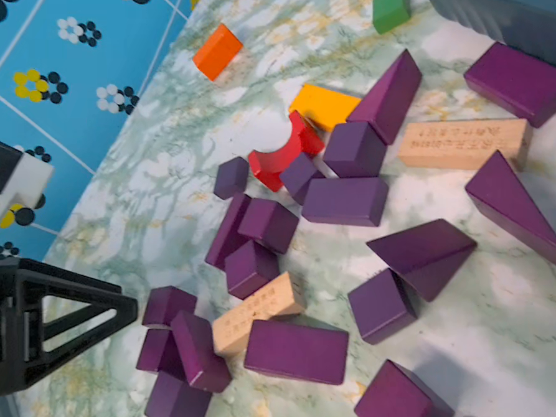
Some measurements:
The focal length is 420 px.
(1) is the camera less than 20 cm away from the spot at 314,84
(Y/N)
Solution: N
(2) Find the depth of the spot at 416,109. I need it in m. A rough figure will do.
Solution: Roughly 0.30 m
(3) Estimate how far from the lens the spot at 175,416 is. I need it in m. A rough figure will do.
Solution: Roughly 0.28 m
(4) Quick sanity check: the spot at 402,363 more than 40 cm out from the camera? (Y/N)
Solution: N
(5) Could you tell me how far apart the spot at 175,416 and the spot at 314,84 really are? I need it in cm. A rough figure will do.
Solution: Roughly 28 cm
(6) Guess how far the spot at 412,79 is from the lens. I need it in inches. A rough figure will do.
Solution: Roughly 12 in
